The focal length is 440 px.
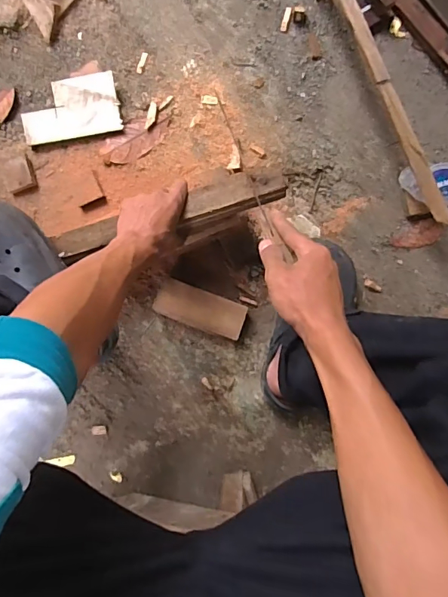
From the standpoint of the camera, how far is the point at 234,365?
768mm

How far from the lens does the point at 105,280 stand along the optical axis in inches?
15.62

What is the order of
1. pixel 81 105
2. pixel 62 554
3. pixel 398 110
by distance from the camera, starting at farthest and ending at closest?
pixel 81 105, pixel 398 110, pixel 62 554

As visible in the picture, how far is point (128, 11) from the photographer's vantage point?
0.739 m

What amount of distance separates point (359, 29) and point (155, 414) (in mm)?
708

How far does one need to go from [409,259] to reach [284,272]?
0.415m

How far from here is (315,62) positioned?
731 millimetres

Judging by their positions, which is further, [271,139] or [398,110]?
[271,139]

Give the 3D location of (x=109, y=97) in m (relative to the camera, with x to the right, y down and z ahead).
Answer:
(-0.200, -0.352, 0.721)

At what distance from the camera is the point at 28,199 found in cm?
76.7

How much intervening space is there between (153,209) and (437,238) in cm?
48.0

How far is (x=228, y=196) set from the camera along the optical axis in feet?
1.943

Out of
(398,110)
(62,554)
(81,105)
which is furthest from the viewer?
(81,105)

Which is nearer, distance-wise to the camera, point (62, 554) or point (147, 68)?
point (62, 554)

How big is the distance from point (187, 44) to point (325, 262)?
0.541 meters

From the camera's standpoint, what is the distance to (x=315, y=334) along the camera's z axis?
0.398 metres

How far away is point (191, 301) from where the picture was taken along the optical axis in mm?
728

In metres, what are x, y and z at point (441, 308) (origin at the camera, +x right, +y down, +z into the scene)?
(0.351, 0.011, 0.746)

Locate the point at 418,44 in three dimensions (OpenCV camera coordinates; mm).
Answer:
(328, -431, 720)

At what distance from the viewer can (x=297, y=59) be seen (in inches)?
28.86

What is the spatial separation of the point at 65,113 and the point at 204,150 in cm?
25.4

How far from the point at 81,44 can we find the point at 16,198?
0.316m

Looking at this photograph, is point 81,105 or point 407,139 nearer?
point 407,139
